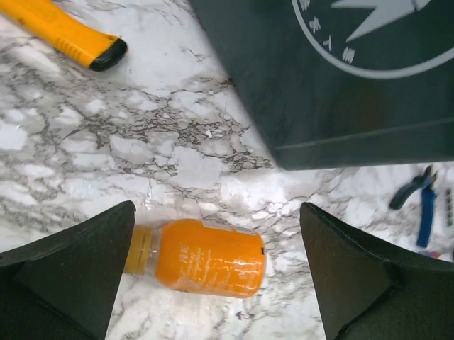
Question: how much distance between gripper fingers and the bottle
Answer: Around 8.5cm.

